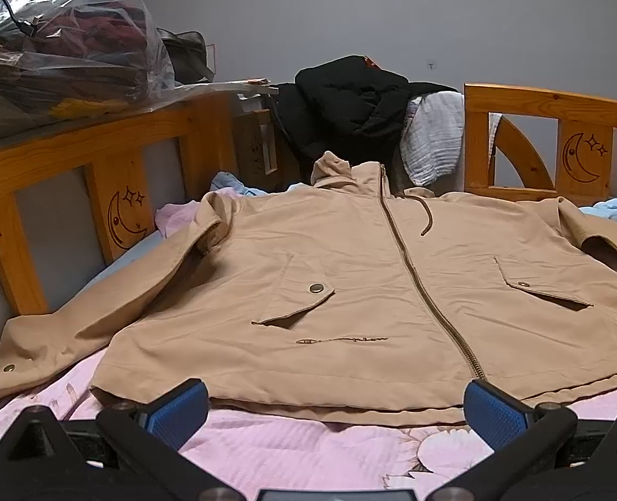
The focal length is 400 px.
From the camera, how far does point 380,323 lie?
37.0cm

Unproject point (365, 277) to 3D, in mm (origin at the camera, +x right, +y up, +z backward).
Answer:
(64, -30, -451)

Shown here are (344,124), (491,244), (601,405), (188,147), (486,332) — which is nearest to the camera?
(601,405)

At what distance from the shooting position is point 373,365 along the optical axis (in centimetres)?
30.4

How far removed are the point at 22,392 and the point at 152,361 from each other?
0.146 m

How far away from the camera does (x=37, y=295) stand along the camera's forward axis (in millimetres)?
428

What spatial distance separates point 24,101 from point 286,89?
0.846m

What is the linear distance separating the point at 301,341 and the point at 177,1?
2890mm

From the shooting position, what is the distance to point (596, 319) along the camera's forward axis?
0.344 metres

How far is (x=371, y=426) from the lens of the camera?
0.248m

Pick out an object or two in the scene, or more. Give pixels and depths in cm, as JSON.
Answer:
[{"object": "metal zipper", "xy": [416, 280], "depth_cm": 44.2}, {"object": "pink floral bedsheet", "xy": [322, 456], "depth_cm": 22.5}, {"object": "tan zip-front hooded jacket", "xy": [386, 289], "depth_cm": 42.5}]

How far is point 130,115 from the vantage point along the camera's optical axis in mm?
625

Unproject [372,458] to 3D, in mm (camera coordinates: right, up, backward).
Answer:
(38, -128, -222)

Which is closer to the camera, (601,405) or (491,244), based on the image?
(601,405)

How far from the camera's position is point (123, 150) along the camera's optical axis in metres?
0.645

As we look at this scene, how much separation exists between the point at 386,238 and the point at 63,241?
0.491 metres

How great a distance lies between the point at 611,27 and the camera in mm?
1563

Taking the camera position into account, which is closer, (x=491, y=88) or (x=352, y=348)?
(x=352, y=348)
